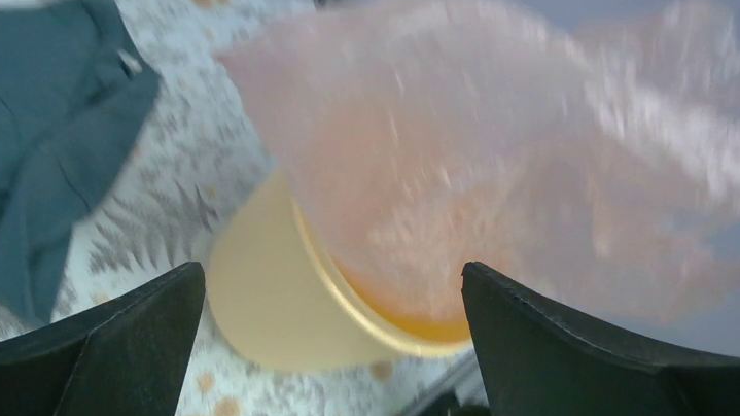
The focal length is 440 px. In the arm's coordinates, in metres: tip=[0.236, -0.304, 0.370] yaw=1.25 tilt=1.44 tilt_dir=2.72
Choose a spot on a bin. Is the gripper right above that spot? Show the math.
Bin: pixel (284, 299)
Spot straight below the gripper: (106, 392)
Gap right in the image ≈ 0.084 m
Gap up in the image ≈ 0.058 m
Image right, in the arm's axes = (cos(yaw), sin(yaw)) = (cos(1.25), sin(1.25)) = (0.315, 0.949)
Image up, in the arm's axes = (-sin(yaw), cos(yaw)) = (-0.949, 0.315)
Move = gap right * image right + gap up * image up = 0.084 * (0.315, 0.949) + 0.058 * (-0.949, 0.315) = (-0.029, 0.098) m
New position = tip + move = (0.236, -0.304) + (-0.029, 0.098) = (0.207, -0.206) m
Length of the move = sqrt((-0.029)^2 + 0.098^2) = 0.102 m
Lined up (within 0.02 m)? 0.102 >= 0.02, so no
